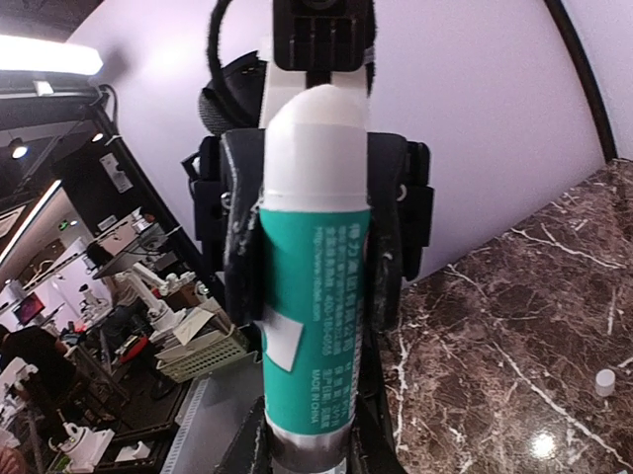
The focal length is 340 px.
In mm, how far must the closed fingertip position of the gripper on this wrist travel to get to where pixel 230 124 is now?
165

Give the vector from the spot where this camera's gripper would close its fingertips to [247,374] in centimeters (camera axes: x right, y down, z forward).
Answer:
(-13.7, 26.5, 63.9)

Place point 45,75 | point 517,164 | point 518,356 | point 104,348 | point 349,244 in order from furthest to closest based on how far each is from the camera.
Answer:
point 104,348
point 517,164
point 45,75
point 518,356
point 349,244

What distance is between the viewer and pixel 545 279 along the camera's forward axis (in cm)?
45.7

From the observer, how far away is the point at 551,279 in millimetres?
448

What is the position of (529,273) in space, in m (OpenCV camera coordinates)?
(0.382, 0.061, 0.495)

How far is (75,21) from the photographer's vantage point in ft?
6.72

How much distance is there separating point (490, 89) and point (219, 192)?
669mm

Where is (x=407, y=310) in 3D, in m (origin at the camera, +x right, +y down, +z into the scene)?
(0.194, 0.141, 0.625)

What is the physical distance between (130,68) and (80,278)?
11.331 ft

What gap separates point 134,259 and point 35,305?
260.3 centimetres

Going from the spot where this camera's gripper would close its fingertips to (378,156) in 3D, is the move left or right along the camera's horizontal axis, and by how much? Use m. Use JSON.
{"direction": "right", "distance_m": 0.022}

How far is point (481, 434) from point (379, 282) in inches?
15.39

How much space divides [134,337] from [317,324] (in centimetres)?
322.9

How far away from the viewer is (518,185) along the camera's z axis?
64.7 cm

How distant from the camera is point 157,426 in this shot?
66.4cm

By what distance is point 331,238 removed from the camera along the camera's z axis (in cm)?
6.2

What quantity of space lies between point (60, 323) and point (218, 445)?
317.8 centimetres

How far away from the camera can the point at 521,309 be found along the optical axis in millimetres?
444

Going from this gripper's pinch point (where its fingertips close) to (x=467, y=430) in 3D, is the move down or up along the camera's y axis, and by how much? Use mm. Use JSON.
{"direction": "down", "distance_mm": 183}

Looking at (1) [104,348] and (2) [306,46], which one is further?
(1) [104,348]

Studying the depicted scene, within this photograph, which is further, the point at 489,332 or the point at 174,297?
the point at 174,297

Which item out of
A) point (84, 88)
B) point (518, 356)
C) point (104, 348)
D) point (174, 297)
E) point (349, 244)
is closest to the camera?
point (349, 244)

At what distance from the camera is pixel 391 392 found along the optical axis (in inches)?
18.45

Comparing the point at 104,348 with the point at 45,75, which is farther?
the point at 104,348

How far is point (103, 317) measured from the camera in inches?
114.59

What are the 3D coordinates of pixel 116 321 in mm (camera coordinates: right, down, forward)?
(-1951, 856, 3022)
